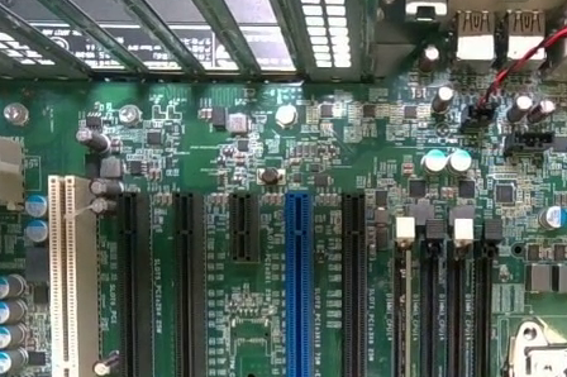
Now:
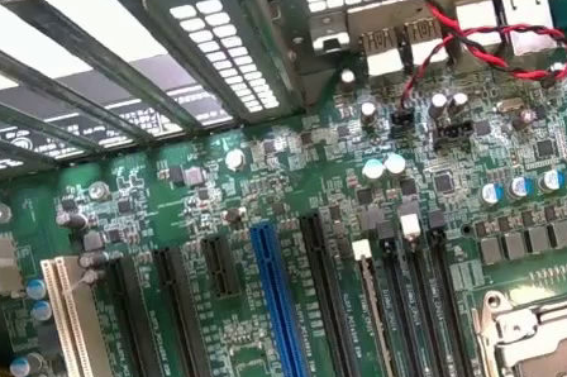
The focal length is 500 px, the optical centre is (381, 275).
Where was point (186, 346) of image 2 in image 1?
[187, 305]
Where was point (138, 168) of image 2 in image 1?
[179, 101]
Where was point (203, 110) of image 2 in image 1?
[265, 55]
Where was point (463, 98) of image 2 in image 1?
[551, 106]
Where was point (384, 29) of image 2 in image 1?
[483, 11]
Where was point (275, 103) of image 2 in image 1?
[347, 63]
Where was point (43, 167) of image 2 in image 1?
[75, 74]
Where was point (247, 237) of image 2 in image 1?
[280, 202]
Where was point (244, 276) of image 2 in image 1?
[267, 244]
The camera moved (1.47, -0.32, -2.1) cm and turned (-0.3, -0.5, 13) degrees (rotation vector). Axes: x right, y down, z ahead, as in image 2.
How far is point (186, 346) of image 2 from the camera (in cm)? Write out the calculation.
Match in image 1: (187, 305)
Lens distortion: small
Corrected for the turn = (187, 305) rotated by (0.3, 0.5, -13) degrees = (203, 345)
Disparity in x = 203 − 186 = 17 px
Pixels from centre = 203 − 381 = -178 px
Depth = (focal length × move right − pixels from centre × move ahead) ÷ disparity = (500 × 1.47 − (-178) × (-2.1)) ÷ 17 = (735 − 373.8) ÷ 17 = 361.2 ÷ 17 = 21.2 cm
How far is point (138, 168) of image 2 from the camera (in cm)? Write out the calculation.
Match in image 1: (179, 101)
Lens distortion: small
Corrected for the turn = (179, 101) rotated by (0.3, 0.5, -13) degrees = (150, 148)
Disparity in y = 148 − 168 = -20 px
Pixels from centre = 148 − 275 = -127 px
Depth = (focal length × move down − pixels from centre × move ahead) ÷ disparity = (500 × (-0.32) − (-127) × (-2.1)) ÷ (-20) = (-160 − 266.7) ÷ (-20) = -426.7 ÷ (-20) = 21.3 cm
